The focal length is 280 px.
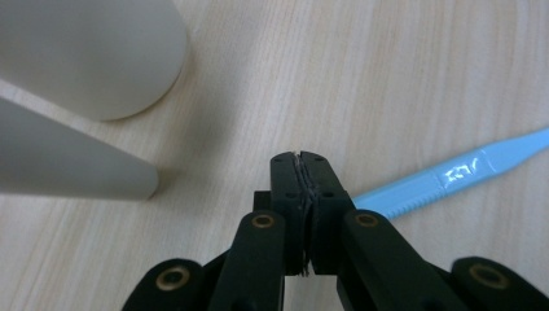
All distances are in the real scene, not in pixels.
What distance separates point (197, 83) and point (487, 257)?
138mm

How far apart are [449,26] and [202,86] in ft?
0.381

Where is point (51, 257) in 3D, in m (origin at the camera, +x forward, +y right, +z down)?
(0.118, -0.095, 0.043)

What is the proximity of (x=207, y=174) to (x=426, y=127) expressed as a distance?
9.4 cm

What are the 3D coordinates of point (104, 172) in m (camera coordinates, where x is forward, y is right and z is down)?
(0.083, -0.051, 0.005)

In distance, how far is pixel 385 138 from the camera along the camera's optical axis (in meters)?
0.117

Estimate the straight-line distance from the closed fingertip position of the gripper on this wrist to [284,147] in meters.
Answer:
0.014

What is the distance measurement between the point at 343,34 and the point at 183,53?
2.93 inches

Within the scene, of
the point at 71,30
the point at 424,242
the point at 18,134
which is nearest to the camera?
the point at 18,134

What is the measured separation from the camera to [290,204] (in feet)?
0.243

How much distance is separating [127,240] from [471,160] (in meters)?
0.143

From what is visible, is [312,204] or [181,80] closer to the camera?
[312,204]

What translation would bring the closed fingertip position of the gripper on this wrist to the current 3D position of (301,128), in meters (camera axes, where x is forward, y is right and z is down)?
(0.008, 0.002, -0.019)

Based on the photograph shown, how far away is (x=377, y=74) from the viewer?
0.407 feet

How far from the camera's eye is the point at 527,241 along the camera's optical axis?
103 millimetres

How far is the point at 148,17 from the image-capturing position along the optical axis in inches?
3.86

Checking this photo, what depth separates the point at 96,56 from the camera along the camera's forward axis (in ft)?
0.294

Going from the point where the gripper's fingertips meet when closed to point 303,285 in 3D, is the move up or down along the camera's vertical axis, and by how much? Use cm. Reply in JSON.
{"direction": "down", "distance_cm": 3.9}

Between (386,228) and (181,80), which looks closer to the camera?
(386,228)

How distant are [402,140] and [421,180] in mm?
18

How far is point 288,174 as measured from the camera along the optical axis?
87mm

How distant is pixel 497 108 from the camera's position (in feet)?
0.379

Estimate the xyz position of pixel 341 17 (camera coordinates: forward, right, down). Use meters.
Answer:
(0.133, 0.031, -0.065)

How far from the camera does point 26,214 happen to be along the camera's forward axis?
0.406ft

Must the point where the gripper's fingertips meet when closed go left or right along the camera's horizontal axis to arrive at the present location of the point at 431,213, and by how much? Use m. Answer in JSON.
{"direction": "right", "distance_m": 0.051}

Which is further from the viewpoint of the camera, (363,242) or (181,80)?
(181,80)

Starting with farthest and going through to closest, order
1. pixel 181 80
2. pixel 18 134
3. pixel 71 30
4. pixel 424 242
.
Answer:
pixel 181 80 > pixel 424 242 > pixel 71 30 > pixel 18 134
